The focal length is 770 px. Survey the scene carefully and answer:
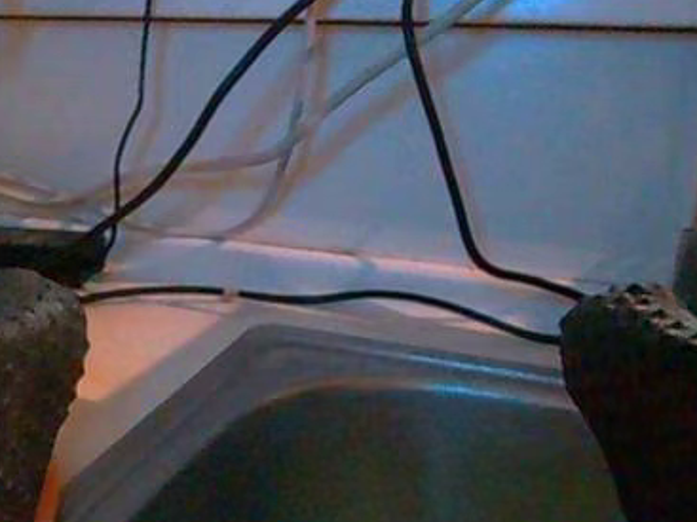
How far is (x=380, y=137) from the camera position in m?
0.517

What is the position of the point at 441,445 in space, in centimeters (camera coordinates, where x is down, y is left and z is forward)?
(10.8, -5.4, 45.6)

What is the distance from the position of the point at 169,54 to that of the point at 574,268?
0.317 m

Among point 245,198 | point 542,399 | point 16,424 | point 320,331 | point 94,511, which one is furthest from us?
point 245,198

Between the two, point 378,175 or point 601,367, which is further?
point 378,175

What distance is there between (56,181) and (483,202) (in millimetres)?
335

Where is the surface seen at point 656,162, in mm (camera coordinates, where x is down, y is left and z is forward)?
(-60, -185, 477)

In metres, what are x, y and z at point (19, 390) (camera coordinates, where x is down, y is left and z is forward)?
(0.014, 0.034, 0.077)

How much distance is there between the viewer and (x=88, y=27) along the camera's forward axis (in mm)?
552

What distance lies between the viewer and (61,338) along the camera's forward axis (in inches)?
3.55

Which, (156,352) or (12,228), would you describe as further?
(12,228)

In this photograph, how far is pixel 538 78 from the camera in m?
0.482

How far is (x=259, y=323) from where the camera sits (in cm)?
51.8

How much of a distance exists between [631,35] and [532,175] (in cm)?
10.0

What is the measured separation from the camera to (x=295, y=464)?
1.422ft

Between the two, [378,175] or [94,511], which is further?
[378,175]

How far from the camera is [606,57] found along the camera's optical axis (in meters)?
0.469

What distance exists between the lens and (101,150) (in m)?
0.572

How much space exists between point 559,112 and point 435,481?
238 millimetres

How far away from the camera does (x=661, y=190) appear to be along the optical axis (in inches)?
18.92

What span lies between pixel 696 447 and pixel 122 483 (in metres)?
0.296

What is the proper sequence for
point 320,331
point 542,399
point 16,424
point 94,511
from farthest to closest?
point 320,331 → point 542,399 → point 94,511 → point 16,424
